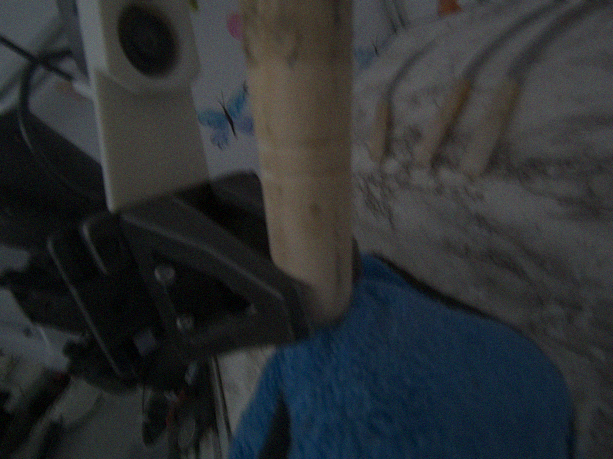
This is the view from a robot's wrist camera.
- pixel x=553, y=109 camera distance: 25.9 cm
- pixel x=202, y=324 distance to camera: 10.2 cm
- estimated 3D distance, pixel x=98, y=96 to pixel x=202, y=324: 8.4 cm
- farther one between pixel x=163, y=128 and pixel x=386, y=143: pixel x=386, y=143
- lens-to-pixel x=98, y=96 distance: 8.7 cm
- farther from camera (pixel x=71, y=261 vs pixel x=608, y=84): pixel x=608, y=84
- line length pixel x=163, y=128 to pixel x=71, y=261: 5.9 cm
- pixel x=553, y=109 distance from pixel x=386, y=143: 18.7 cm
